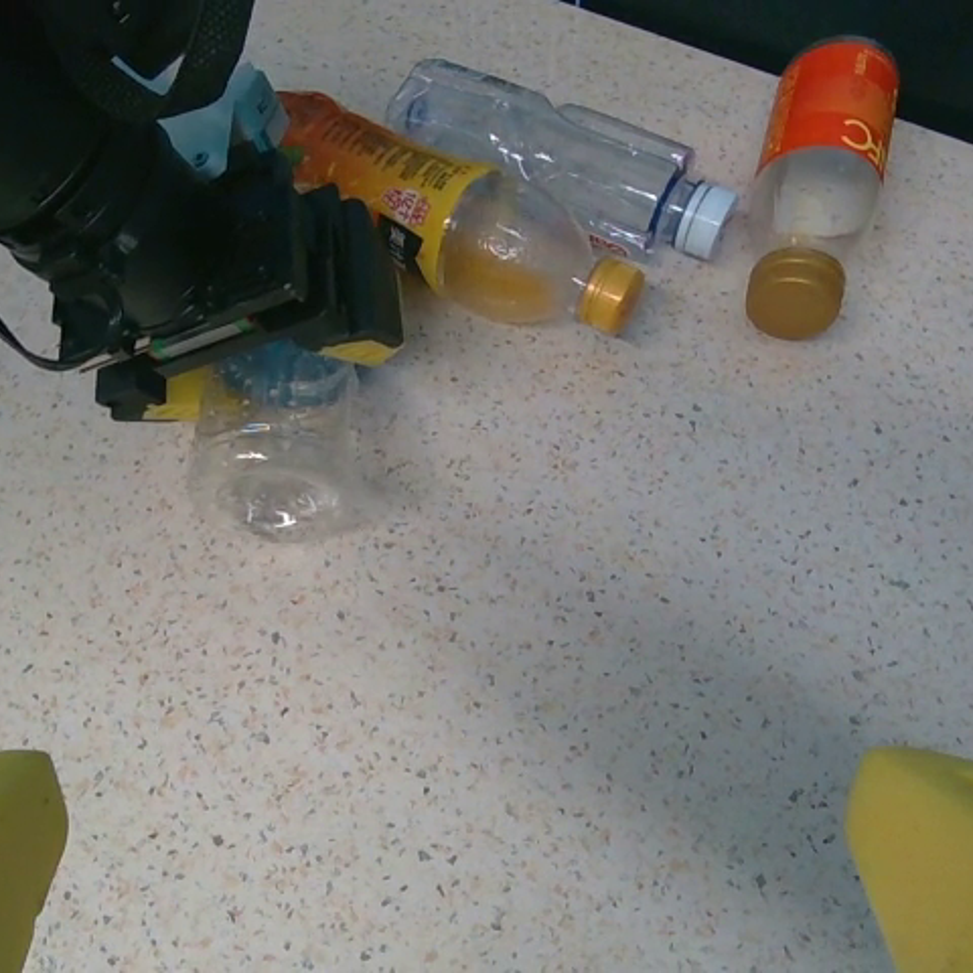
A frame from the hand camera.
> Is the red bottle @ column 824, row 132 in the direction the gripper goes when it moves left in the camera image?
no
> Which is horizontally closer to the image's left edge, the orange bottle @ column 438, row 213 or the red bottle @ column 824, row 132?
the orange bottle
